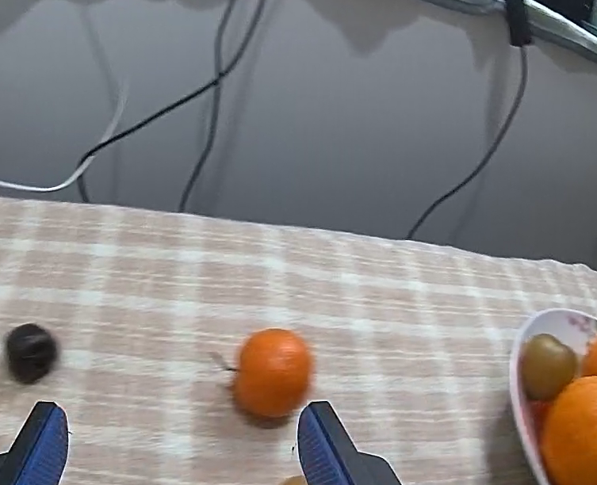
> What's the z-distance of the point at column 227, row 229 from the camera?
That's 295 mm.
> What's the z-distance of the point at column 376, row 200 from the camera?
That's 516 mm.
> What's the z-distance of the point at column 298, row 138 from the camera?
That's 457 mm.
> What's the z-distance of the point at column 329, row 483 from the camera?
That's 85 mm.
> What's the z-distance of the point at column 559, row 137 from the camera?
That's 497 mm.
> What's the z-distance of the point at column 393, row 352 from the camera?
That's 259 mm.
